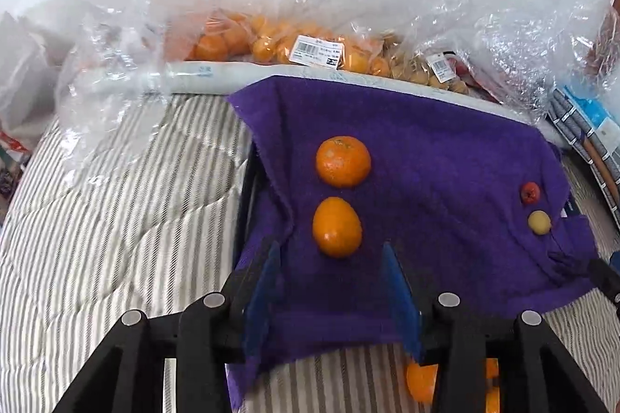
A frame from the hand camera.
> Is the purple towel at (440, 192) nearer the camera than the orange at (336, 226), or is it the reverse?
the orange
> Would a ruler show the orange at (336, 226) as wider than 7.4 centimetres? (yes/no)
no
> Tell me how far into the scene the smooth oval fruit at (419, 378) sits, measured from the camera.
approx. 12.4 centimetres
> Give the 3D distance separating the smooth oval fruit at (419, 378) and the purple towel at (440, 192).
approx. 15.4 centimetres
